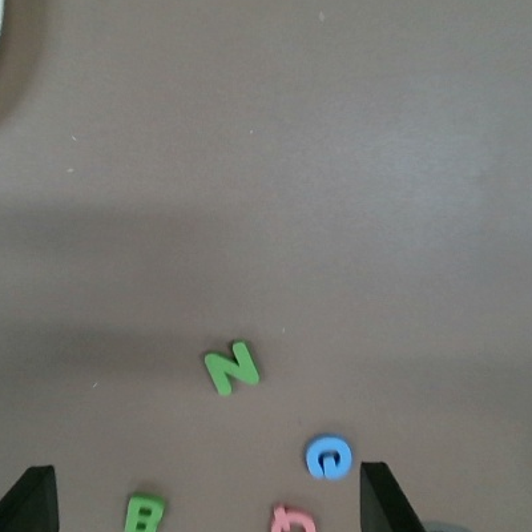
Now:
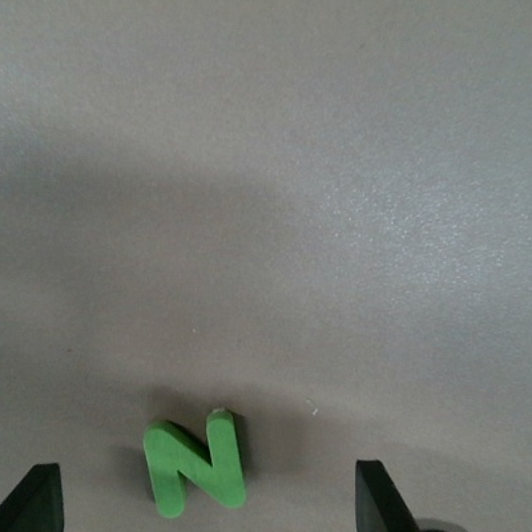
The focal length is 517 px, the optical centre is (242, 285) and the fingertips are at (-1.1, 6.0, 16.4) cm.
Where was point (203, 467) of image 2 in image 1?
[236, 368]
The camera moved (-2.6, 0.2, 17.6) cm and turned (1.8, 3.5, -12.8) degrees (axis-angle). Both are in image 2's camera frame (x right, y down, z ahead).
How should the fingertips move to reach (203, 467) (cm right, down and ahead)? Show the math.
Match in image 1: (236, 368)
Lens distortion: small
With the camera's turn undone = (236, 368) rotated by (-1.8, -3.5, 12.8) degrees = (184, 378)
Disparity in y = 378 - 467 = -89 px
Pixels from centre = 378 - 285 = 93 px
Depth = (focal length * move down - pixels from centre * move ahead) / disparity = (517 * 0.2 - 93 * 17.6) / (-89) = (103.4 - 1636.8) / (-89) = -1533.4 / (-89) = 17.2 cm
Right of the camera = (x - centre x) * depth / focal length = (203 - 242) * 17.2 / 517 = -1.3 cm
Down from the camera = (y - centre y) * depth / focal length = (467 - 285) * 17.2 / 517 = 6.1 cm
Offset = (right, down, depth) - fingertips = (-1.3, 6.1, 17.2) - (-1.1, 6.0, 16.4) = (-0.2, 0.1, 0.8) cm
Is that point where the fingertips would close? maybe
